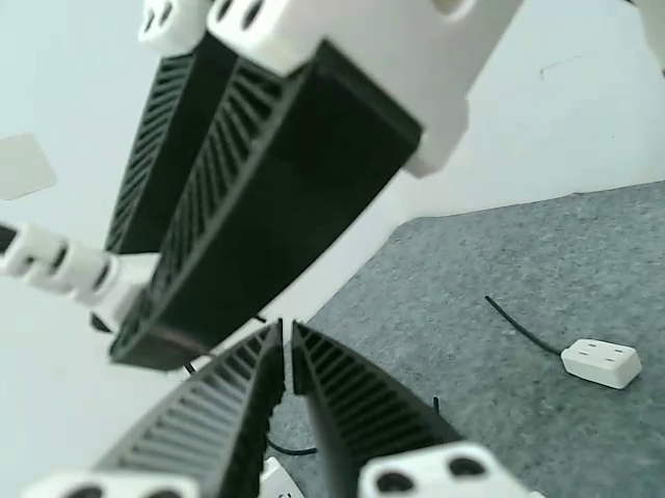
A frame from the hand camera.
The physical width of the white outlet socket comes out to 3.3 cm.
